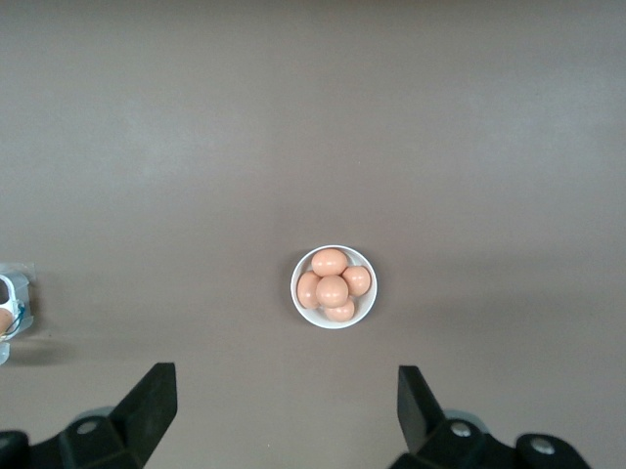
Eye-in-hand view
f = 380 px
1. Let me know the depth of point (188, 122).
approximately 54.1 centimetres
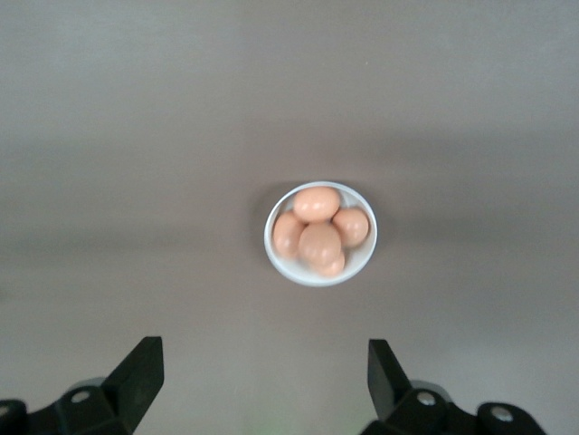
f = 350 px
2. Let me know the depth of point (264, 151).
approximately 38.6 centimetres
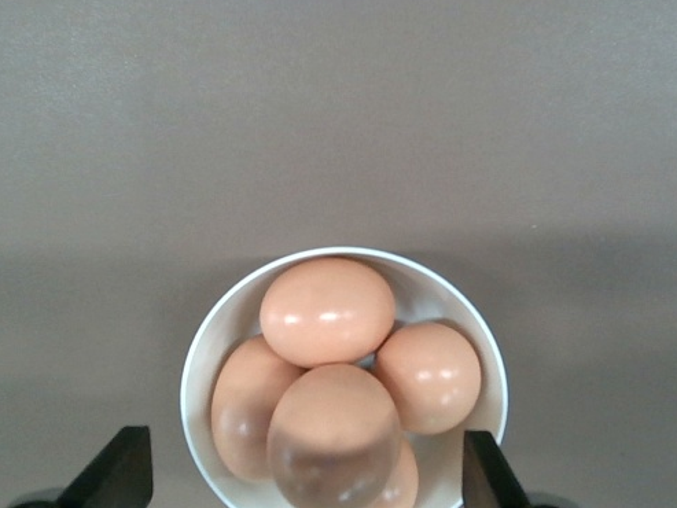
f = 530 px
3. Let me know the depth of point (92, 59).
approximately 21.8 centimetres
